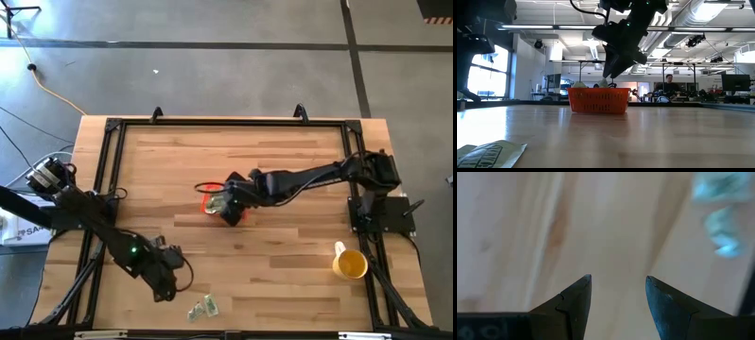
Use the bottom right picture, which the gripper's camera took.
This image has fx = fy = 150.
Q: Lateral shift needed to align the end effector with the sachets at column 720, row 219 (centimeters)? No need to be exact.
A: 11 centimeters to the right
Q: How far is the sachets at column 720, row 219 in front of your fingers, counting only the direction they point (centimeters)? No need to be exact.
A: 7 centimeters
